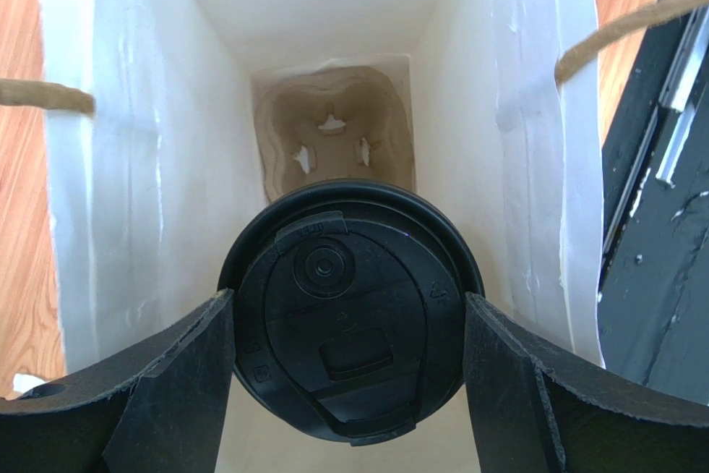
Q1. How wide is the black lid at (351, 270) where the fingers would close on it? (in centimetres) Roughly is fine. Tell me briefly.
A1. The width across the black lid at (351, 270) works out to 8 centimetres.

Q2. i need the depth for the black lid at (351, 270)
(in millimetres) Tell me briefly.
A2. Seen from the camera, the black lid at (351, 270) lies at a depth of 137 millimetres.

